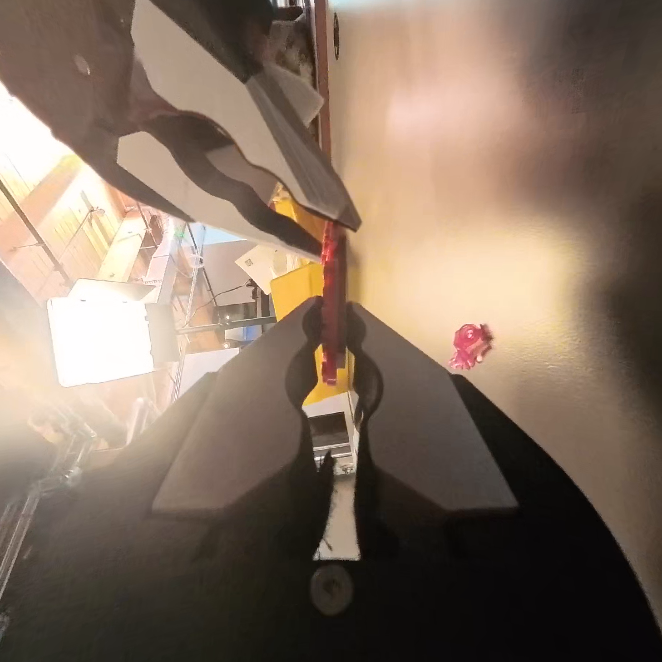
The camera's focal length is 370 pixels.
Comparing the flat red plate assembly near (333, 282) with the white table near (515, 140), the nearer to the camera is the white table.
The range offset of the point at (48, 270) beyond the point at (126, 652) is 142 inches.
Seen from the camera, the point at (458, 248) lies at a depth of 6 inches.
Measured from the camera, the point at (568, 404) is 4 inches away.
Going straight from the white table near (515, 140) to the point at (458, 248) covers 2 inches.
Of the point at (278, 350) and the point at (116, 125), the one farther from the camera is the point at (116, 125).
